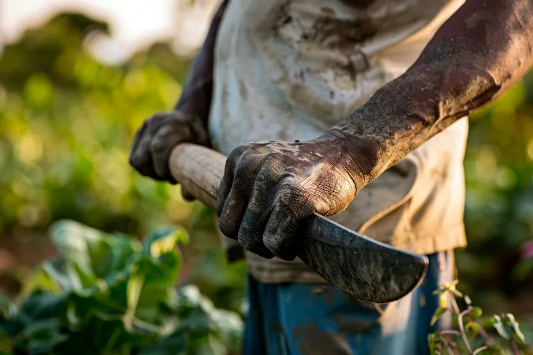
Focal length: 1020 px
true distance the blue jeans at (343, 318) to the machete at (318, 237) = 0.41 m
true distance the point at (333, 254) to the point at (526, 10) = 0.47 m
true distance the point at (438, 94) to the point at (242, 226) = 0.32 m
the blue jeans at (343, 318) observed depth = 1.62 m
